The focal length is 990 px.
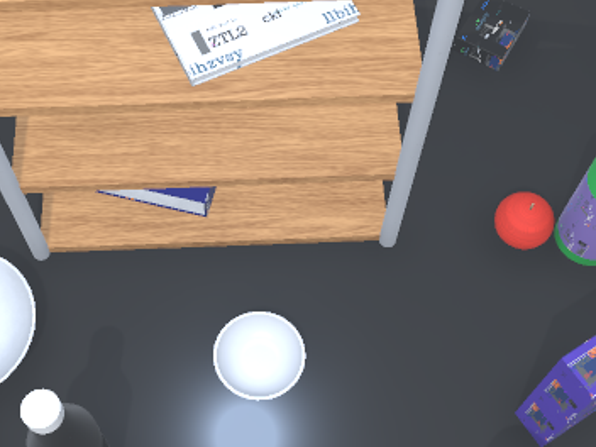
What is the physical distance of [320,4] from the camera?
830 mm

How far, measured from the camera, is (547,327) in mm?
1025

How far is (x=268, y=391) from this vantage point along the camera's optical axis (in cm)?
97.5

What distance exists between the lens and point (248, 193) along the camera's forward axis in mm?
1067

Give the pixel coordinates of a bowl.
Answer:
(259, 356)

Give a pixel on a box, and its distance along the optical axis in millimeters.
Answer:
[595,373], 824 millimeters

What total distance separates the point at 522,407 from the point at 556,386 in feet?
0.32

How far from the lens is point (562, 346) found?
1.02 meters

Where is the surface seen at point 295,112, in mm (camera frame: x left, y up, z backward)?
(3, 108, -954)

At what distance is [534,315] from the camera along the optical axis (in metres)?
1.03

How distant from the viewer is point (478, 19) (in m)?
1.16

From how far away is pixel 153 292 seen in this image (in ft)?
3.37

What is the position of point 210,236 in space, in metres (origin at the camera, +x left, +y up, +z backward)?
(0.093, -0.013, -1.044)
